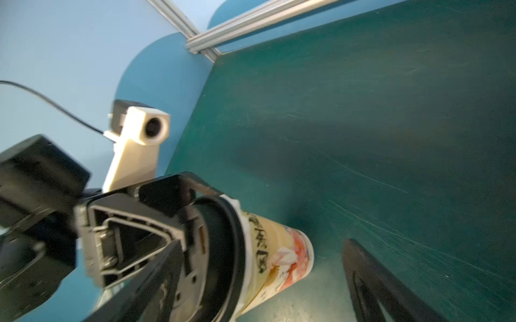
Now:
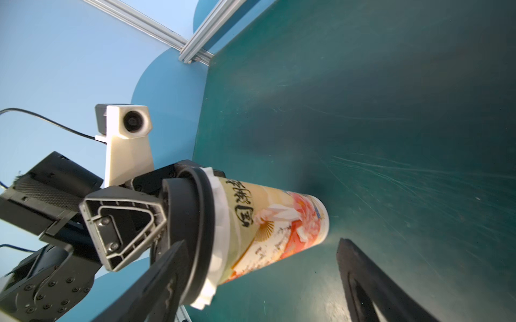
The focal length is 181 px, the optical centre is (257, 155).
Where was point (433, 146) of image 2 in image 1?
[419, 220]
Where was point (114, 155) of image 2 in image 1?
[124, 159]
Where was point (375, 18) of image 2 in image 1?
[389, 91]
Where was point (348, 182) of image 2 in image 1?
[340, 229]
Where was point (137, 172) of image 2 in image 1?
[138, 177]
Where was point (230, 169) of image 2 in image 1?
[219, 178]
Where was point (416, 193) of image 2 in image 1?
[398, 257]
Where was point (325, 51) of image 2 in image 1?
[340, 101]
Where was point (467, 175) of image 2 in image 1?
[442, 255]
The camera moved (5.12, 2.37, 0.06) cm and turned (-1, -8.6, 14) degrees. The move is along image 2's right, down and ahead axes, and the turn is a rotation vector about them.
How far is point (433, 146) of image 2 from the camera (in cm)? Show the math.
Same point in image 1: (419, 220)
Lens distortion: small
With the camera's turn undone = (419, 220) rotated by (1, 8.6, -14) degrees = (488, 176)
Disparity in x = 488 − 433 = 55 px
Pixels from centre = 488 − 257 = 231 px
Depth = (focal length × move right − pixels from centre × move ahead) / disparity = (181 × 5.12 − 231 × 0.06) / 55 = (926.72 − 13.86) / 55 = 912.86 / 55 = 16.6 cm
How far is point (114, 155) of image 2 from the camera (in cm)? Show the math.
Same point in image 1: (124, 159)
Lens distortion: small
With the camera's turn undone = (124, 159) rotated by (1, 8.6, -14) degrees = (166, 182)
Disparity in x = 166 − 114 = 52 px
Pixels from centre = 166 − 257 = -91 px
Depth = (focal length × move right − pixels from centre × move ahead) / disparity = (181 × 5.12 − (-91) × 0.06) / 52 = (926.72 − (-5.46)) / 52 = 932.18 / 52 = 17.9 cm
